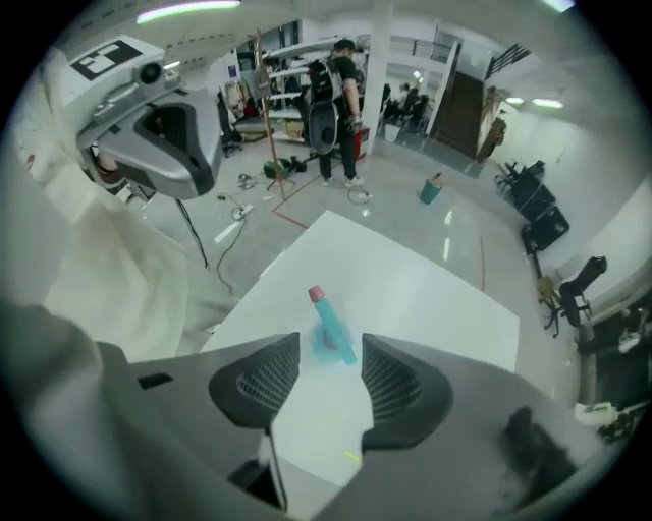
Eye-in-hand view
Give a pixel on a white table, and its distance along the optical axis in meters.
(428, 296), 0.39 meters
Pixel (399, 256) or pixel (397, 234), which one's closer?
It's pixel (399, 256).
Measure how far pixel (406, 177) and pixel (196, 222) are from each other.
I'd say 3.21 meters.
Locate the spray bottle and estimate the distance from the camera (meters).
I'd need a view that shows the spray bottle, and this one doesn't.
